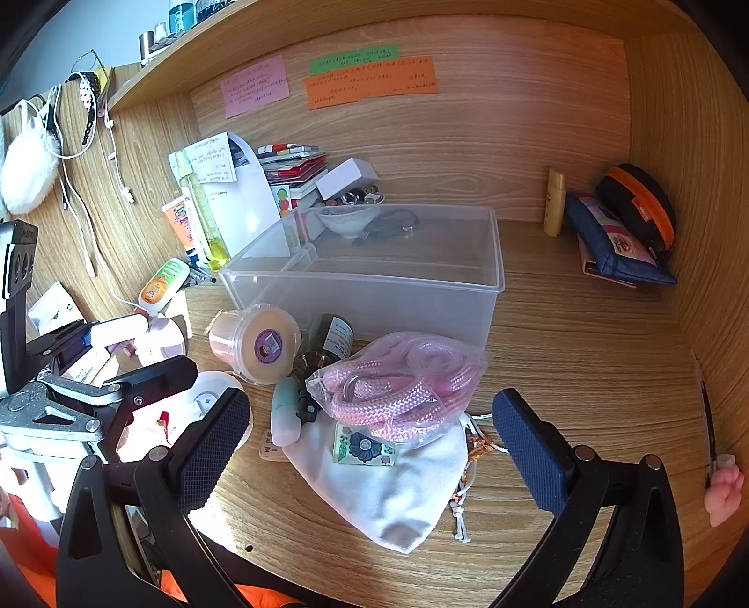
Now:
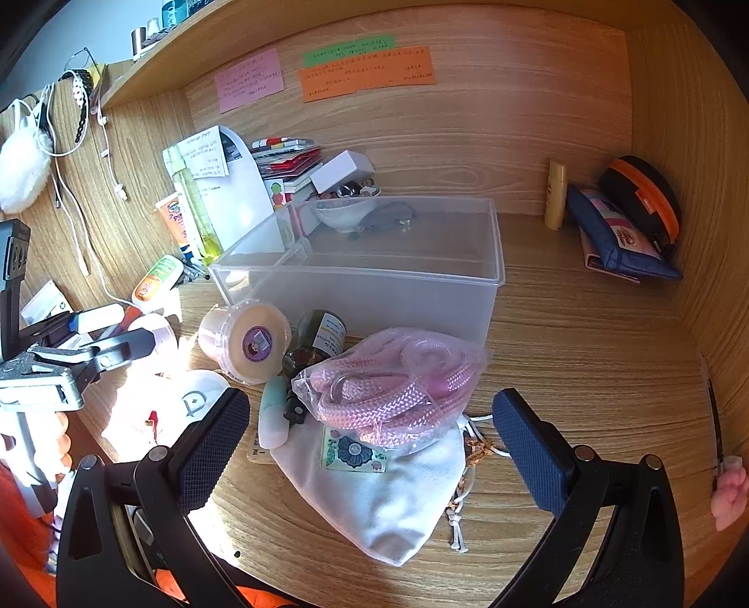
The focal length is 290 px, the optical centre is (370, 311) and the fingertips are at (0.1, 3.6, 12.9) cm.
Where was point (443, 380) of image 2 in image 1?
[446, 380]
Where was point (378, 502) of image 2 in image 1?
[386, 494]
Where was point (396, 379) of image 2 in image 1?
[403, 379]
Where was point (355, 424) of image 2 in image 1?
[367, 420]
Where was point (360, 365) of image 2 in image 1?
[370, 366]
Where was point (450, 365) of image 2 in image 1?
[453, 367]
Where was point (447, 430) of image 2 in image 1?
[451, 426]
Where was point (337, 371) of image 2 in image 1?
[349, 371]
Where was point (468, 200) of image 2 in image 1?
[469, 208]
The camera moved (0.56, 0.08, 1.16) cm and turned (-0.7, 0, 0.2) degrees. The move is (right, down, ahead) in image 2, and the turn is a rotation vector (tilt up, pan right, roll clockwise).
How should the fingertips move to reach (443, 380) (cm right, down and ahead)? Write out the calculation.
In image 1: (446, 380)
Lens distortion: small
Without the rotation = (446, 380) rotated by (0.7, 0, -0.2) degrees = (446, 376)
Disparity in y = 376 − 380 = -4 px, too small to triangulate
Depth by eye ≈ 15.7 cm
Right of the camera ≈ 4.1 cm
Down from the camera ≈ 3.9 cm
From the fingertips = (right, down, depth) − fingertips = (4.1, 3.9, 15.7) − (0.1, 3.6, 12.9) = (4.0, 0.3, 2.8) cm
Would the fingertips close on that exact spot? no
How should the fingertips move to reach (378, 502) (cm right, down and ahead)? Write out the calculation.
In image 1: (386, 494)
Lens distortion: too large to triangulate
Depth by eye ≈ 12.2 cm
Right of the camera ≈ 0.4 cm
Down from the camera ≈ 9.6 cm
From the fingertips = (right, down, depth) − fingertips = (0.4, 9.6, 12.2) − (0.1, 3.6, 12.9) = (0.3, 6.0, -0.7) cm
Would the fingertips close on that exact spot? no
